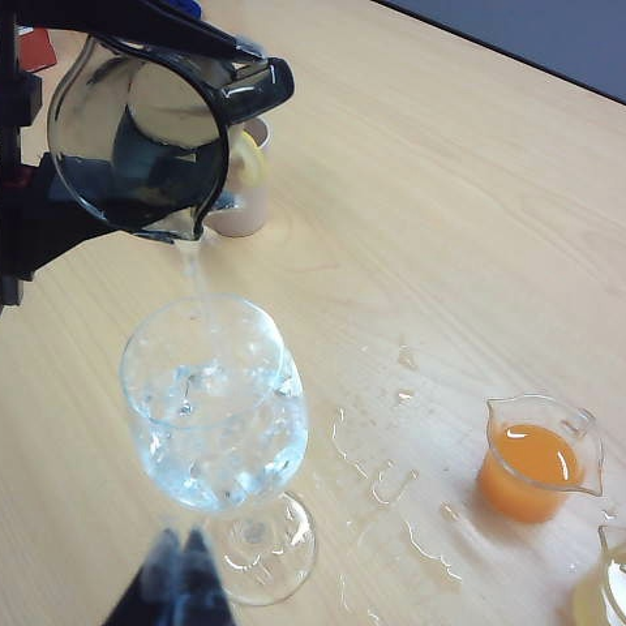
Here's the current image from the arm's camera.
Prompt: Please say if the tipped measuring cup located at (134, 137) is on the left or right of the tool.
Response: left

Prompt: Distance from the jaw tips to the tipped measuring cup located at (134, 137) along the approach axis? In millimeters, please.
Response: 141 mm

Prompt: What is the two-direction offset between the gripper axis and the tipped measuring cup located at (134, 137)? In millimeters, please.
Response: left 30 mm and up 26 mm

